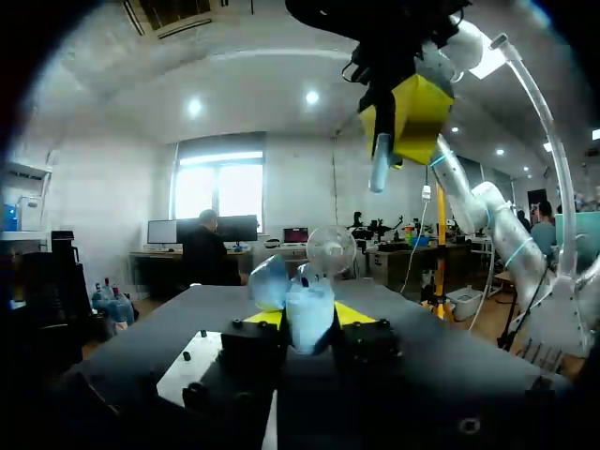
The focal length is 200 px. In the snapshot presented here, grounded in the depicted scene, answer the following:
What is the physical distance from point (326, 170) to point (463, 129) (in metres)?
2.61

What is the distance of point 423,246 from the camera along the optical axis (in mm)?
1700

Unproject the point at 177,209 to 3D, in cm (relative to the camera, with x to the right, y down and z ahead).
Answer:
(-205.7, -31.0, 259.8)

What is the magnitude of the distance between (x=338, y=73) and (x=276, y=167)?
156.1 centimetres

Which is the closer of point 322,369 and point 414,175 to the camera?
point 322,369

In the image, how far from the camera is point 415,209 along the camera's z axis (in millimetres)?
2843

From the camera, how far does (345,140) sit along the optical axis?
2.79 metres

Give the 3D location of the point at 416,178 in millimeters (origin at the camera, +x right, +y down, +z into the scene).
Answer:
(1793, -843, 2858)

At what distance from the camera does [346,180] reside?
2786 mm

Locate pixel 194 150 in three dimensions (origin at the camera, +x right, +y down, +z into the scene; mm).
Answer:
(-1822, -1258, 2589)

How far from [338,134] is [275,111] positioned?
1060 millimetres

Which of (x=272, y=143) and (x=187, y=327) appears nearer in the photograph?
(x=187, y=327)

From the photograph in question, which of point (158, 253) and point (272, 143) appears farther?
point (272, 143)

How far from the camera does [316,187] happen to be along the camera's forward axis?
108.39 inches

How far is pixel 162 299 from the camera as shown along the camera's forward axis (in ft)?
6.62

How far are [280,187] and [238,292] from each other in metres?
2.27

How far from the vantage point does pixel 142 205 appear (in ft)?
6.88

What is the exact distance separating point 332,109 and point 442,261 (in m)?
2.34

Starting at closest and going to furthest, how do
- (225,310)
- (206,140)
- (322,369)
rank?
(322,369), (225,310), (206,140)

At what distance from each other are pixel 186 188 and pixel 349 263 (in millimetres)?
2740

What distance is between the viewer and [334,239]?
1228mm

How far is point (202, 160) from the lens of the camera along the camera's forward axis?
8.670 ft

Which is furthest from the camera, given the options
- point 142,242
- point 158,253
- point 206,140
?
point 206,140
